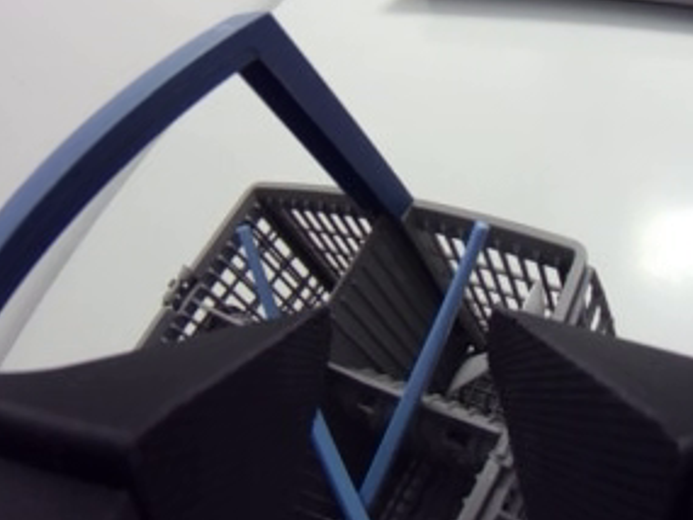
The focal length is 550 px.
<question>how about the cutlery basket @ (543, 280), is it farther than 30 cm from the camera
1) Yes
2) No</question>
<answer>2</answer>
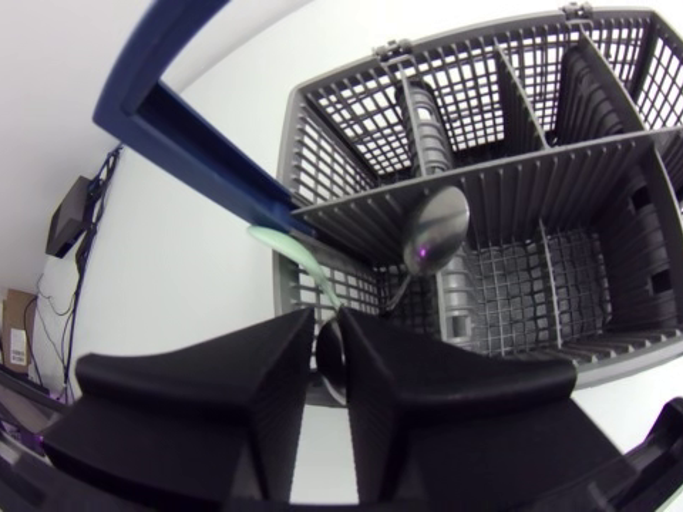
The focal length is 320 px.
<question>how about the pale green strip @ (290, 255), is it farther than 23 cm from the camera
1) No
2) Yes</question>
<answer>1</answer>
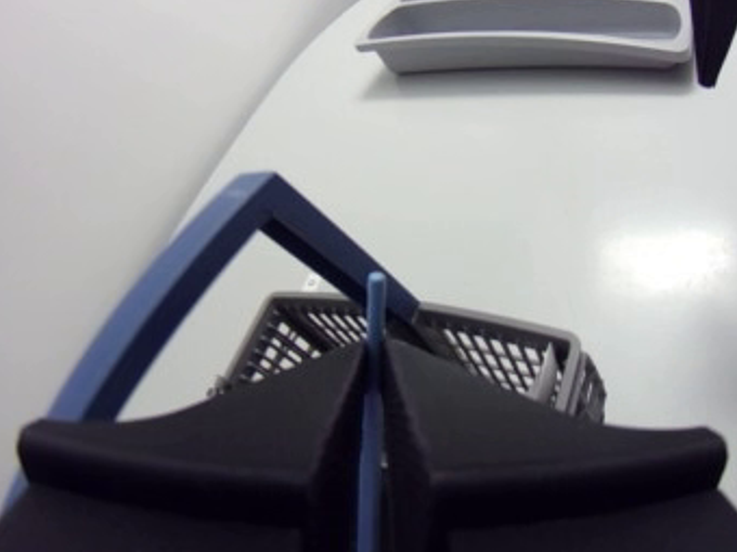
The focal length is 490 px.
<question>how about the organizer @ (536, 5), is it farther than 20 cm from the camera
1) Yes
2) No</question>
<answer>1</answer>
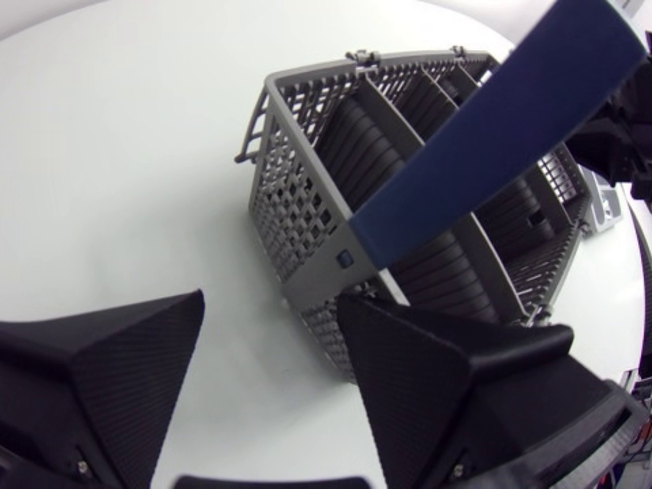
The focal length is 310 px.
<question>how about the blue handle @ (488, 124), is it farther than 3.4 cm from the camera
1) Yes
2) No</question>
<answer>1</answer>
